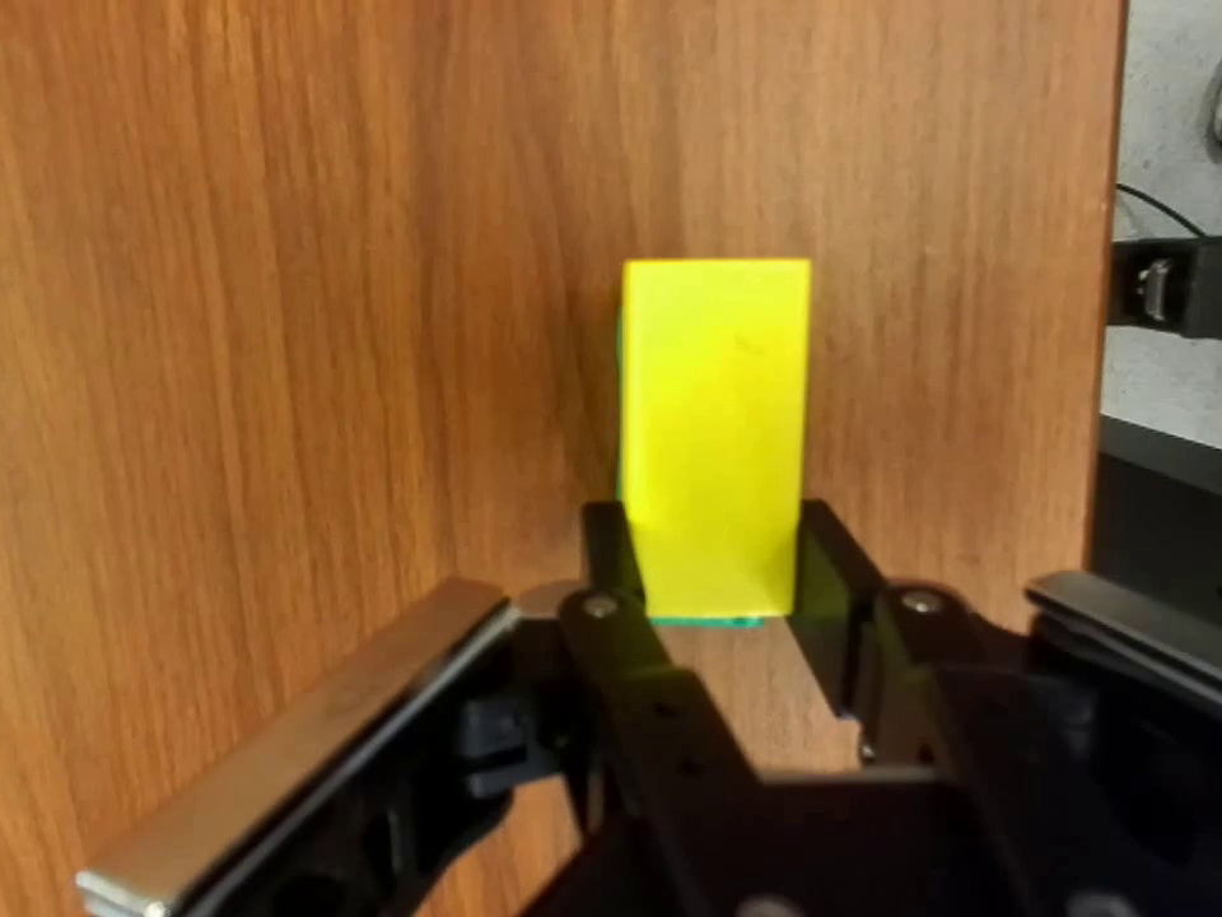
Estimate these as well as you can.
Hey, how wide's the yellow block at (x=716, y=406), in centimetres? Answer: about 3.0 cm
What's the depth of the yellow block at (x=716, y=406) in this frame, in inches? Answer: about 6.0 in
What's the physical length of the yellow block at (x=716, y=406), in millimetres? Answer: about 61 mm
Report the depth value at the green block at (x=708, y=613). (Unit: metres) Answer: about 0.159 m
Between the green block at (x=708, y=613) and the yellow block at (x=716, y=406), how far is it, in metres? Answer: about 0.035 m
